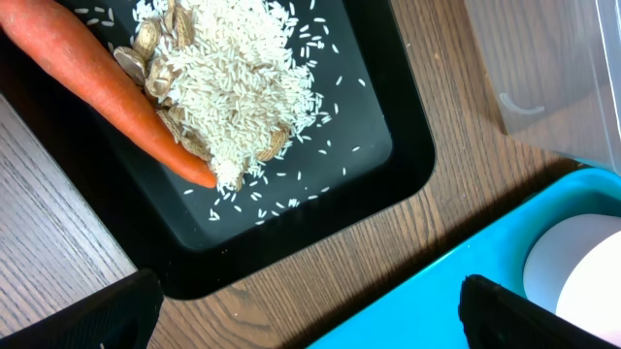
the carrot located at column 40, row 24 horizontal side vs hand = left
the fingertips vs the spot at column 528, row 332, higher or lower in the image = higher
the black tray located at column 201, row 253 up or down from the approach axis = down
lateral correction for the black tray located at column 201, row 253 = left
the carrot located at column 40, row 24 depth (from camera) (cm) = 15
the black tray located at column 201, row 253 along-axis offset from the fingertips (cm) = 10
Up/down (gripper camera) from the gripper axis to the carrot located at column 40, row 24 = up
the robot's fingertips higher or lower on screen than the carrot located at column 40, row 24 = lower
